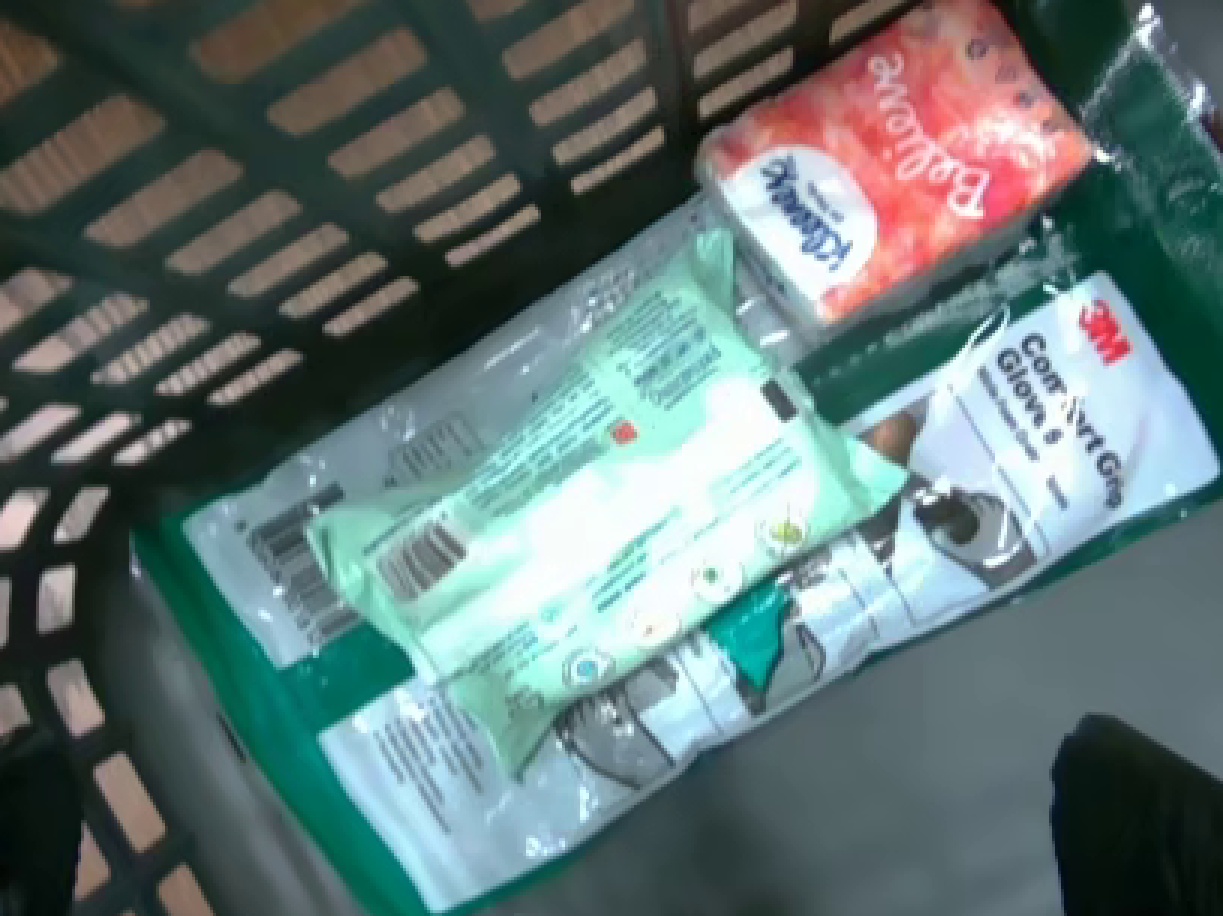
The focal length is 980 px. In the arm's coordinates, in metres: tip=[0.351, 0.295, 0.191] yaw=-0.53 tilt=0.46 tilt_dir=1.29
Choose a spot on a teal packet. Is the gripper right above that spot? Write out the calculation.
Teal packet: at (536, 566)
Spot straight below the gripper: (652, 571)
Error right in the picture ≈ -0.028 m
Error up in the picture ≈ 0.000 m
Picture right, in the arm's axes = (cos(yaw), sin(yaw)) = (cos(-0.53), sin(-0.53)) = (0.863, -0.506)
Picture up, in the arm's axes = (-sin(yaw), cos(yaw)) = (0.506, 0.863)
Move = error right × picture right + error up × picture up = -0.028 × (0.863, -0.506) + 0.000 × (0.506, 0.863) = (-0.024, 0.014) m
New position = tip + move = (0.351, 0.295) + (-0.024, 0.014) = (0.327, 0.309) m
Length of the move = √((-0.024)² + 0.014²) = 0.028 m
Lined up (within 0.02 m)? 0.028 ≥ 0.02, so no
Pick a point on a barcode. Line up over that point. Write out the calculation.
Barcode: at (428, 551)
Spot straight below the gripper: (652, 571)
Error right in the picture ≈ -0.054 m
Error up in the picture ≈ 0.003 m
Picture right, in the arm's axes = (cos(yaw), sin(yaw)) = (cos(-0.53), sin(-0.53)) = (0.863, -0.506)
Picture up, in the arm's axes = (-sin(yaw), cos(yaw)) = (0.506, 0.863)
Move = error right × picture right + error up × picture up = -0.054 × (0.863, -0.506) + 0.003 × (0.506, 0.863) = (-0.045, 0.030) m
New position = tip + move = (0.351, 0.295) + (-0.045, 0.030) = (0.306, 0.325) m
Length of the move = √((-0.045)² + 0.030²) = 0.054 m
Already lined up (within 0.02 m)? 0.054 ≥ 0.02, so no
